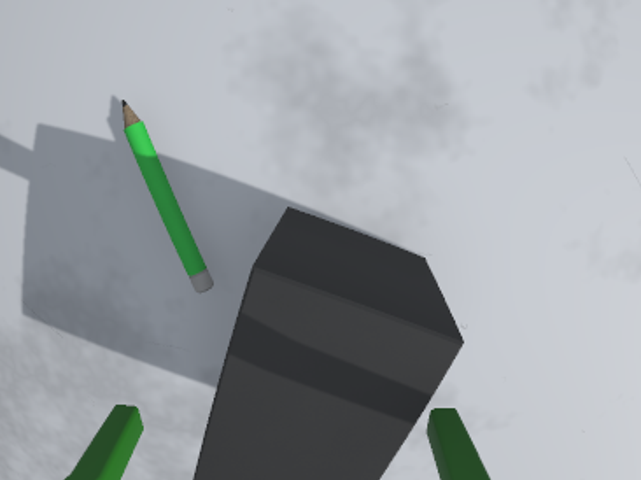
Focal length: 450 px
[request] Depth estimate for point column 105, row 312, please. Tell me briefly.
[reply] Its depth is about 0.197m.
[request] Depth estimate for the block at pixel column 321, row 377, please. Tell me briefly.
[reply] Its depth is about 0.117m.
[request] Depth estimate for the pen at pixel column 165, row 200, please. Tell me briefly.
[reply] Its depth is about 0.171m.
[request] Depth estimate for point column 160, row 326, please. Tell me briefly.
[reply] Its depth is about 0.197m.
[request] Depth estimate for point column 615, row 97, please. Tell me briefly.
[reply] Its depth is about 0.154m.
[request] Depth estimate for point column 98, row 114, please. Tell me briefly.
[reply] Its depth is about 0.170m.
